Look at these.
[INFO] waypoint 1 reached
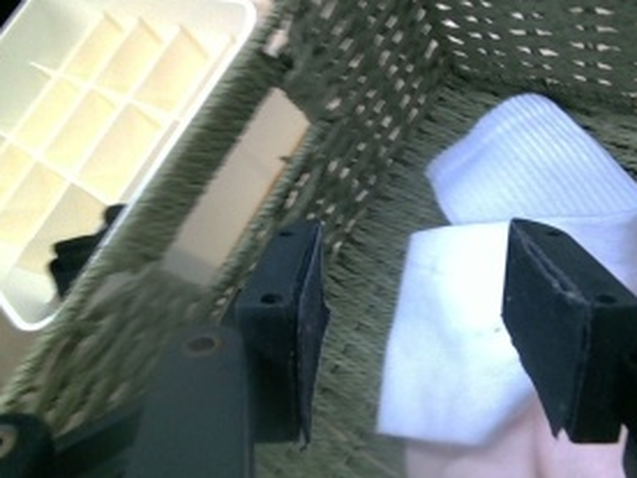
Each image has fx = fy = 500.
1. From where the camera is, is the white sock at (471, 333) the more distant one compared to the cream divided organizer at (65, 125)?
no
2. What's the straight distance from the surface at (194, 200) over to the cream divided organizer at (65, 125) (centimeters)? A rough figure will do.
25
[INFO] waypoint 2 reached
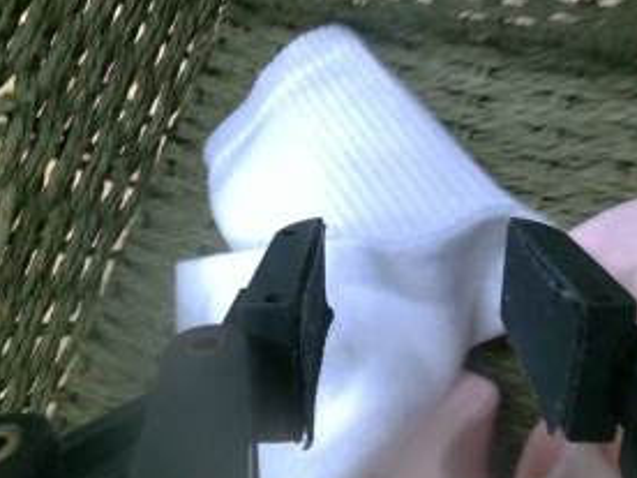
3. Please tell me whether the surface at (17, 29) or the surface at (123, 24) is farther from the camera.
surface at (123, 24)
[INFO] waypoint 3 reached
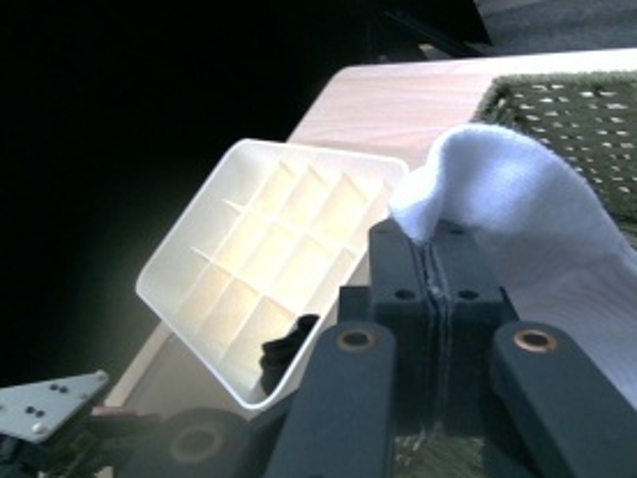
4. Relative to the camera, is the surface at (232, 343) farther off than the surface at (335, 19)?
no
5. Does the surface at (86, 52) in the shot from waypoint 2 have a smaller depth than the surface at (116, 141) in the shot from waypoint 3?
yes
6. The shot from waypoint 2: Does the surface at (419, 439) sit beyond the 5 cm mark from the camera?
yes
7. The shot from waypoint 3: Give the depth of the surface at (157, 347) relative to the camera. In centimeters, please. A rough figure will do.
59
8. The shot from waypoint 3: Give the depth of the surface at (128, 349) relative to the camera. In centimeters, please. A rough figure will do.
140
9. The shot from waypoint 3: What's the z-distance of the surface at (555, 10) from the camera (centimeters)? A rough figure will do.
144
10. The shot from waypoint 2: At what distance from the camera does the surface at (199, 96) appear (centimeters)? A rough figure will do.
20
